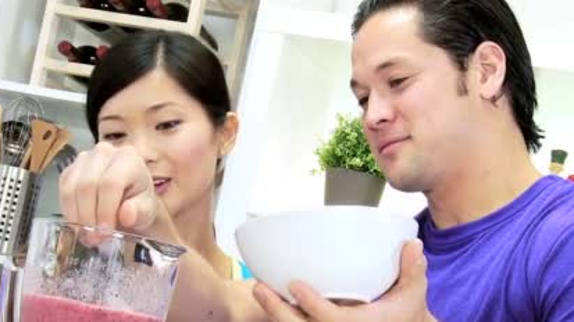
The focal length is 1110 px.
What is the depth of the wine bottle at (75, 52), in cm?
260.9
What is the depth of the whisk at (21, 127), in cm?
256.4
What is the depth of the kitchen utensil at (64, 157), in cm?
268.0
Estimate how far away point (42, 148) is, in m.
2.549
